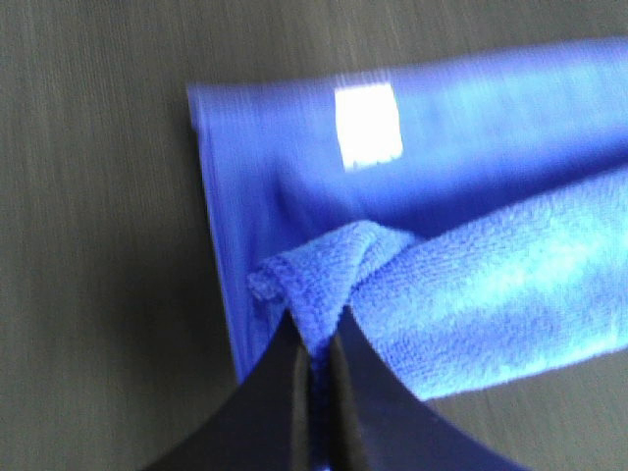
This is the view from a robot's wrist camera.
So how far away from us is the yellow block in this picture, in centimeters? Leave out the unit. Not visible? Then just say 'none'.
none

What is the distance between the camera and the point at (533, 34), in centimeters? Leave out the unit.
21.1

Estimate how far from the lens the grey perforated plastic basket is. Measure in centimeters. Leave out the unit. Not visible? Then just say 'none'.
none

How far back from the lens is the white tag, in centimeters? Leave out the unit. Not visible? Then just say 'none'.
19.1

